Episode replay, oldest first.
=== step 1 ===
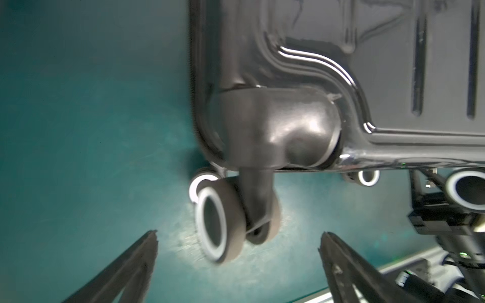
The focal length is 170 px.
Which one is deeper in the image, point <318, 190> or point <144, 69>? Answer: point <318, 190>
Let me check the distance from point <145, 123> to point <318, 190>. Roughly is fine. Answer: ~35 cm
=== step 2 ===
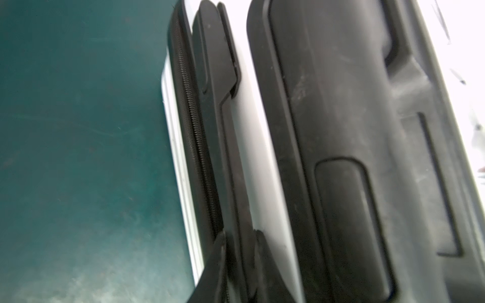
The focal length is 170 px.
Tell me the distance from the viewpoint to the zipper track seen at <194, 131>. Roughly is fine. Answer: ~10 cm
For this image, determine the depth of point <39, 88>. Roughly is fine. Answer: ~17 cm
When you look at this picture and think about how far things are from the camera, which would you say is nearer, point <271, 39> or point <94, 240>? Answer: point <271, 39>
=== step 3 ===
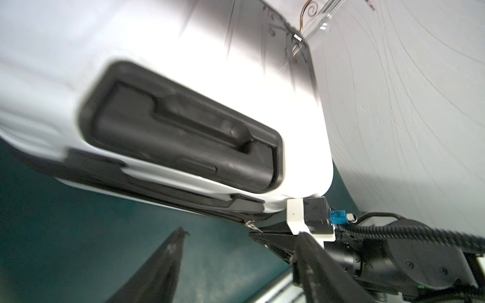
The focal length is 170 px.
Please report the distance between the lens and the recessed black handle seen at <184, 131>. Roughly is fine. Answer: ~15 cm
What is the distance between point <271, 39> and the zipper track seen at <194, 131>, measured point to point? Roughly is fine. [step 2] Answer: ~6 cm
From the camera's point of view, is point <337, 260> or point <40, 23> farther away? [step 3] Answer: point <337, 260>
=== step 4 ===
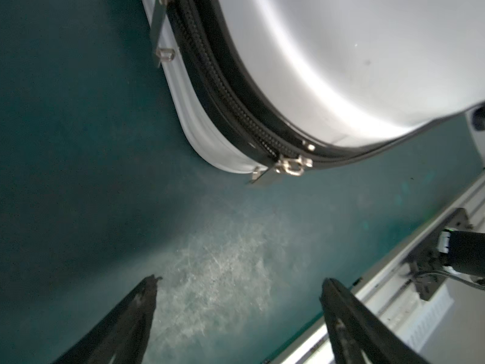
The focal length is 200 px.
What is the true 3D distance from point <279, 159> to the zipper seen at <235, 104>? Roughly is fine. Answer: ~3 cm
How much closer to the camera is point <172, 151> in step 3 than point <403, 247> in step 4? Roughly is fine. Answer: 17 cm
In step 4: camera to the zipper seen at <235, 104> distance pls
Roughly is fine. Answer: ~9 cm
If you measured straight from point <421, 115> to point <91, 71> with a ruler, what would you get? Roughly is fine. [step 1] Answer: ~39 cm
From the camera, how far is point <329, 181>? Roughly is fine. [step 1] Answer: ~37 cm
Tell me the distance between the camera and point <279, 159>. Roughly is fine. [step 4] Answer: ~10 cm
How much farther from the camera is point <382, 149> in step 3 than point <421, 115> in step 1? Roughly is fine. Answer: 44 cm
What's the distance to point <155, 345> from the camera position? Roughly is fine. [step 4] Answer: ~16 cm
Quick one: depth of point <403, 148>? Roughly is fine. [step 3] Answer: ~54 cm
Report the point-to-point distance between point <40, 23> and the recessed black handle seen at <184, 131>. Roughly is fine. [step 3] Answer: ~12 cm
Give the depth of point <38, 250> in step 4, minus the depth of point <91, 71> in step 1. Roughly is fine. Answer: -11 cm
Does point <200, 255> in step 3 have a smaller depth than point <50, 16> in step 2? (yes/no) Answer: no
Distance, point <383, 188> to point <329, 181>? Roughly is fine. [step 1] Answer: ~17 cm
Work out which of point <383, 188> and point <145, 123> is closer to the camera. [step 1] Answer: point <145, 123>
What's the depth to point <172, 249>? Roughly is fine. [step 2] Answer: ~20 cm
